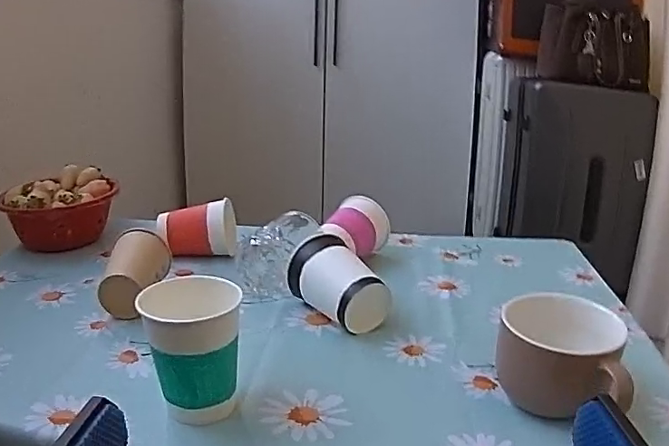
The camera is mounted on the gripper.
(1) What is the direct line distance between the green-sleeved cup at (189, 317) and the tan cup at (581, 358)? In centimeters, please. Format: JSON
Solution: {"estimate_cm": 26.9}
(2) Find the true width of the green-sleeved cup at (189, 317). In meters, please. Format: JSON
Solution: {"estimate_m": 0.058}
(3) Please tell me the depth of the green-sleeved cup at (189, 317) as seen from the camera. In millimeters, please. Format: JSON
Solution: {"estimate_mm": 368}
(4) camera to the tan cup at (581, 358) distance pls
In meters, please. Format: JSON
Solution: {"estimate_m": 0.351}
